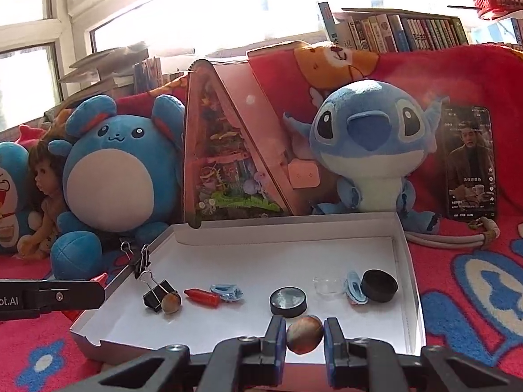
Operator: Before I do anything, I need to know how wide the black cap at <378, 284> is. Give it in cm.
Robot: 3
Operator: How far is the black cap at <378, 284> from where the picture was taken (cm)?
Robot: 29
